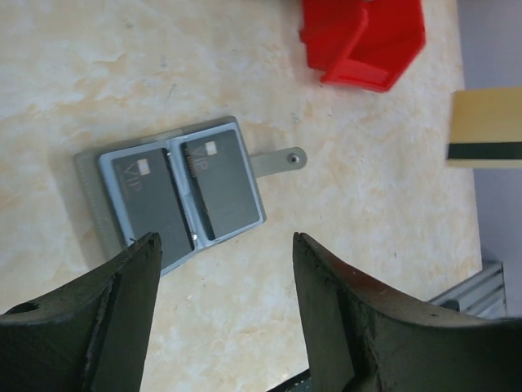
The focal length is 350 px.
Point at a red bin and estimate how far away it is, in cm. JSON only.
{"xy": [338, 36], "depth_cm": 35.0}
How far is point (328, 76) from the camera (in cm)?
36.0
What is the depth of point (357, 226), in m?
0.43
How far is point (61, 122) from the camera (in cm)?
24.5
